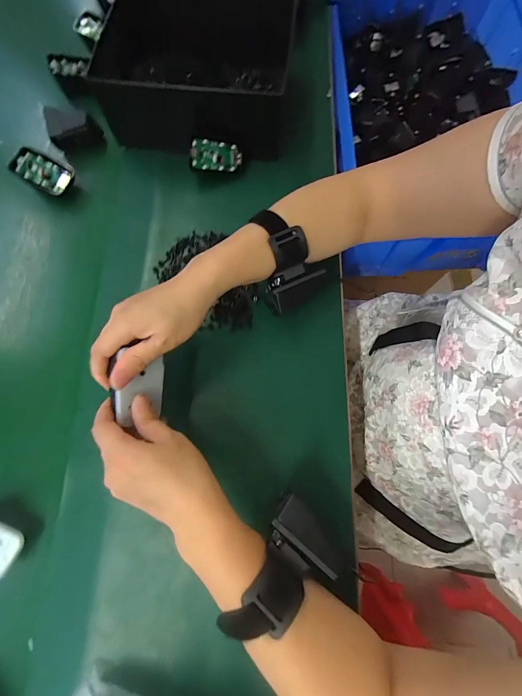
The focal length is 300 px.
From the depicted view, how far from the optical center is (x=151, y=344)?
25.5cm

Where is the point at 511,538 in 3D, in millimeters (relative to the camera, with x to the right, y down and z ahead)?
(154, 117, 186)

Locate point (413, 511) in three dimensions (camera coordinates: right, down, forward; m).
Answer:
(0.195, 0.210, 0.387)

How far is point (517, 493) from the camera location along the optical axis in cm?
19.2

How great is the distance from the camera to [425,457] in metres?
0.33

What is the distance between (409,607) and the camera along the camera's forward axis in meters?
0.72

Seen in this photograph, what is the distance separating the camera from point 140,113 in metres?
0.39

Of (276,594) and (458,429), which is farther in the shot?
(458,429)

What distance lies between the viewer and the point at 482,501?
208 millimetres

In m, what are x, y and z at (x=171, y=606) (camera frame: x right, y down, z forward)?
(-0.082, 0.237, 0.278)

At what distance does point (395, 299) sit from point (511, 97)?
1.578 ft

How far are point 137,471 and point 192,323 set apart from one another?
0.12 meters

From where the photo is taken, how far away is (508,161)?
0.670 feet

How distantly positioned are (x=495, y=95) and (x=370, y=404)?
0.65 metres

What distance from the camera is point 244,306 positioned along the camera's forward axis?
366 millimetres

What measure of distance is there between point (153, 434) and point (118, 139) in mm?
415

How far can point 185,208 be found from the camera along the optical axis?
1.338 feet

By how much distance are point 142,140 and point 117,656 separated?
1.927 feet

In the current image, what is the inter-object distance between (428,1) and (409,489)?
87.3cm

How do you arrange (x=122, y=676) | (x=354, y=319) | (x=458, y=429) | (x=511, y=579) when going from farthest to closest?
(x=354, y=319)
(x=122, y=676)
(x=458, y=429)
(x=511, y=579)

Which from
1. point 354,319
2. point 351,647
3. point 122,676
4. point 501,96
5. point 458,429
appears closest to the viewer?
point 351,647

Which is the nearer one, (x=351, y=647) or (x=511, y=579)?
(x=511, y=579)
